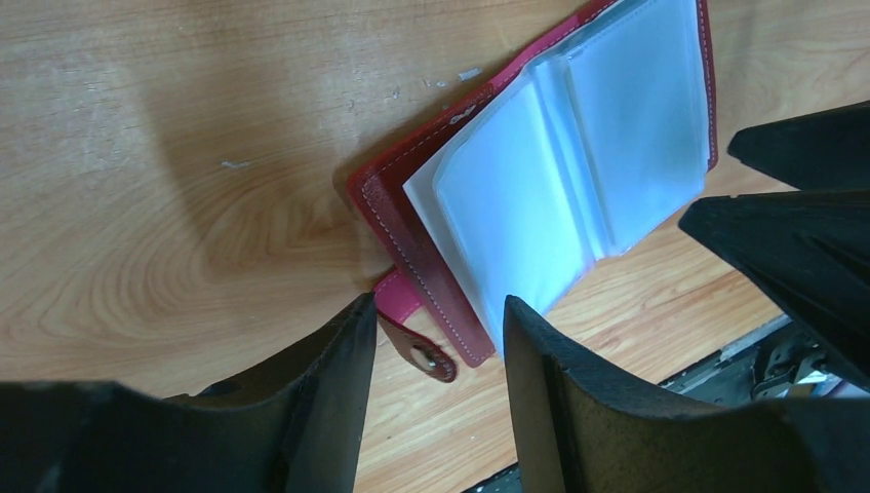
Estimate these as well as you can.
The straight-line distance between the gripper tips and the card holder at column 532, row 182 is 55 mm.
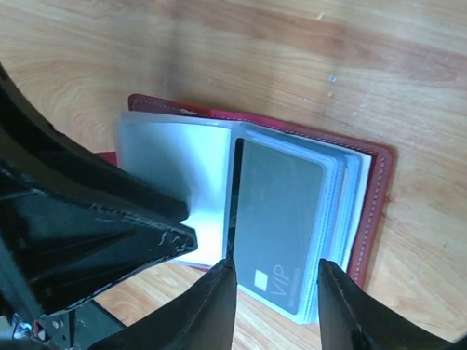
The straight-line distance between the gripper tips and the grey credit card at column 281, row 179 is 62 mm.
